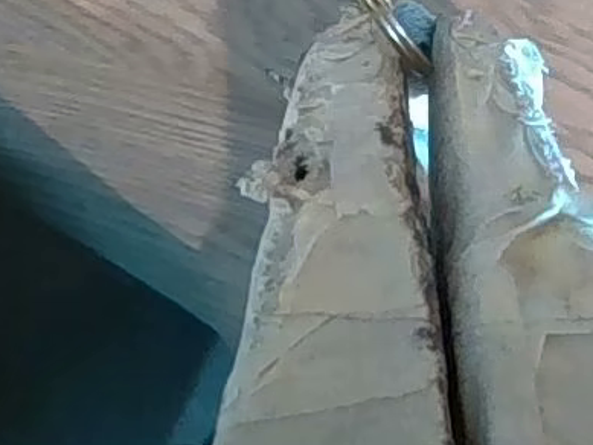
- depth separation the spot at pixel (5, 332) to the spot at pixel (246, 236): 8 centimetres
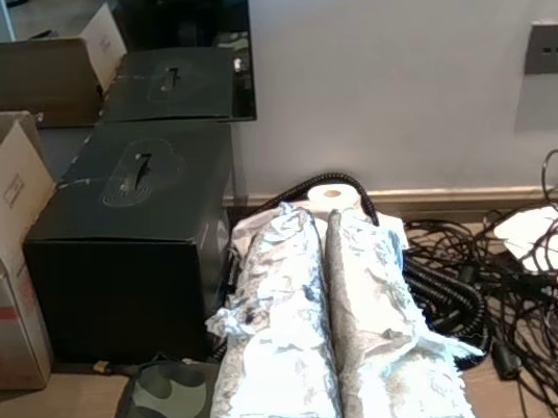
- depth separation the spot at pixel (42, 201) to the spot at pixel (121, 118): 22 centimetres
